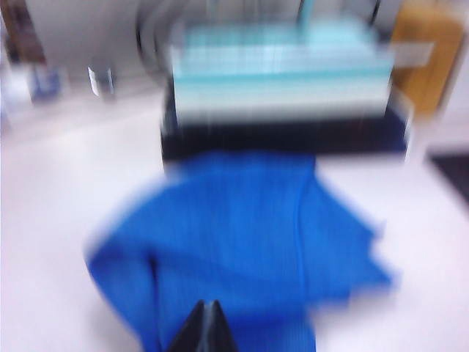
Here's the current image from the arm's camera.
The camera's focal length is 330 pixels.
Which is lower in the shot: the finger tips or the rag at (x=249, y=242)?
In the shot, the finger tips appear lower than the rag at (x=249, y=242).
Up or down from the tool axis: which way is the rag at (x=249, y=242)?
Move down.
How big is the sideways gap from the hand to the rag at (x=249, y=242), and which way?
Best guess: 1.5 cm right.
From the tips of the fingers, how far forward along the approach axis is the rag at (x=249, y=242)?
Roughly 15.5 cm.
